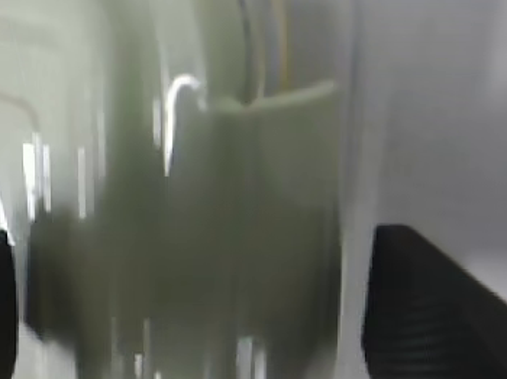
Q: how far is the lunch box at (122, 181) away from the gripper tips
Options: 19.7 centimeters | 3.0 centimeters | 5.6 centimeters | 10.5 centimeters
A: 3.0 centimeters
